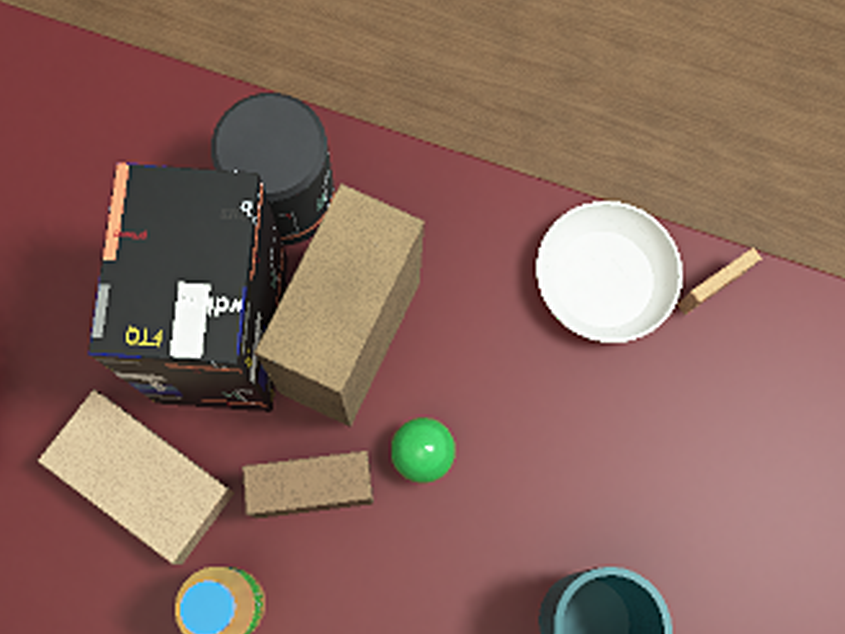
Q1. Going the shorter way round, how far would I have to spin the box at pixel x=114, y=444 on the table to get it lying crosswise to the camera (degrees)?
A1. 35°

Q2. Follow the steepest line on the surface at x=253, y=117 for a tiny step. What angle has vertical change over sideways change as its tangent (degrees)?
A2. 1°

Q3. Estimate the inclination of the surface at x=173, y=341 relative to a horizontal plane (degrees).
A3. 0°

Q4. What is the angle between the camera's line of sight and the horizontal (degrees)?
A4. 78°

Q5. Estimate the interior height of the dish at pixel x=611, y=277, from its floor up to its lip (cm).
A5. 2.3cm

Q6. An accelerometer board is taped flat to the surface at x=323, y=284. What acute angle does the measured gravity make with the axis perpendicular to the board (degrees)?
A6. 0°

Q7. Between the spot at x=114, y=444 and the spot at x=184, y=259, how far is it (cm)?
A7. 18.5cm

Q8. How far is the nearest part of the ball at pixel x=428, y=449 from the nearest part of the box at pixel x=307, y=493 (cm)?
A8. 1.5cm

